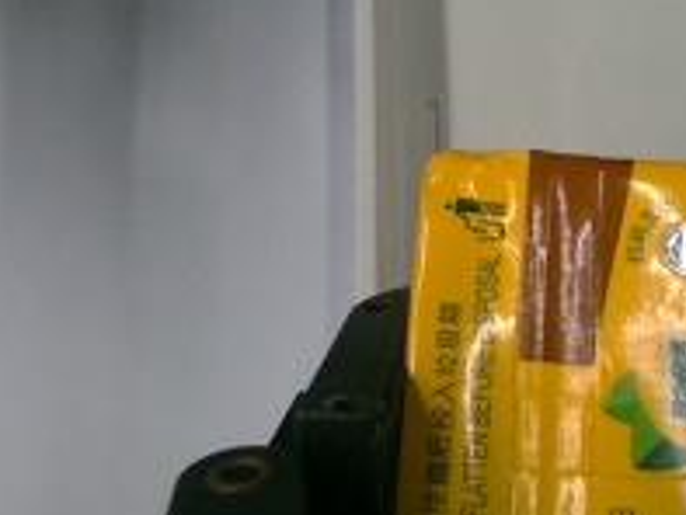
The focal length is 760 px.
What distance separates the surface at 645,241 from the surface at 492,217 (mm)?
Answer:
17 millimetres
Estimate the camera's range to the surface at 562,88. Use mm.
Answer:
212 millimetres
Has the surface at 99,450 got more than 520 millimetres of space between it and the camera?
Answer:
no
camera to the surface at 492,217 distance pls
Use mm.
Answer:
84 millimetres
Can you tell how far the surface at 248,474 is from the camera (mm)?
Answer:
70 millimetres
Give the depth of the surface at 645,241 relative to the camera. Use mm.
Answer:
79 millimetres
